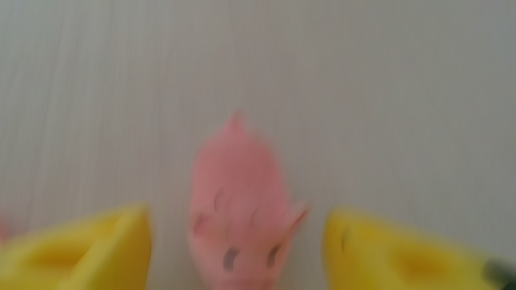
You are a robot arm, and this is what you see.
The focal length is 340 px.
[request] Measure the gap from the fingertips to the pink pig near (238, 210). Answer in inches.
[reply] 0.4
